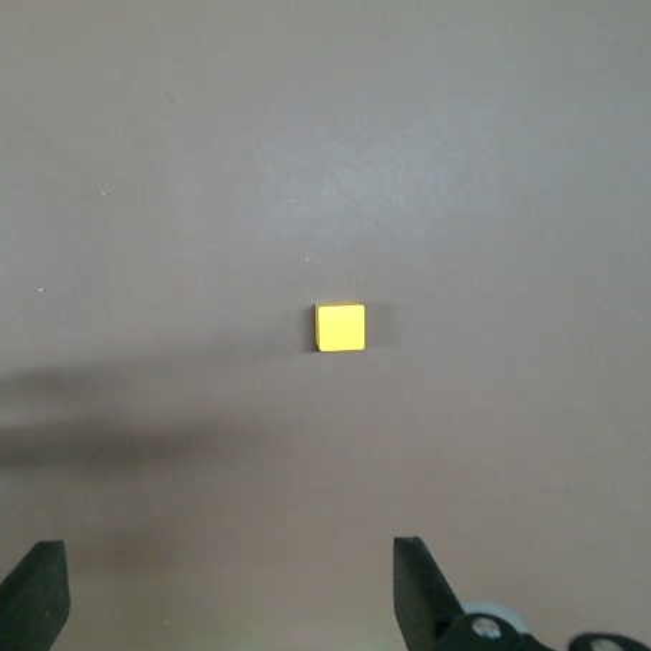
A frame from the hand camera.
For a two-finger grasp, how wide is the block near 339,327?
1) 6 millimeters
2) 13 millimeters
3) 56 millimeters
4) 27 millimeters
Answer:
3
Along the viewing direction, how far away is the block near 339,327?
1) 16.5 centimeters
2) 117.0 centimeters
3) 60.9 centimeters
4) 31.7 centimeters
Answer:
3
